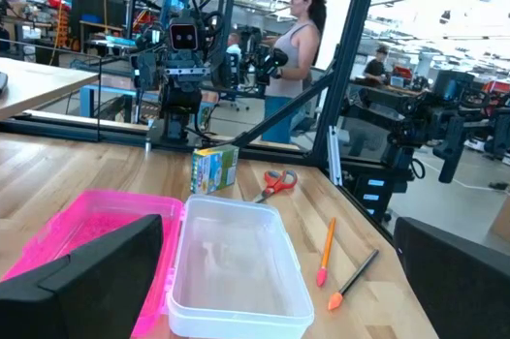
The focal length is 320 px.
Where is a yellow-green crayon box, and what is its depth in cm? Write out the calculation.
Position in the image: (214, 160)
Edges: (214, 147), (214, 190)
Span in pixels = 190 - 147 = 43 px
Real span ≈ 7.6 cm
Distance from the camera = focal length * real span / span in pixels = 320 * 7.6 / 43 = 56.6 cm
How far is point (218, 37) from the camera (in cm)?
56.1
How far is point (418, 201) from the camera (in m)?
2.878
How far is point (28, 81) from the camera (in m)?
0.429
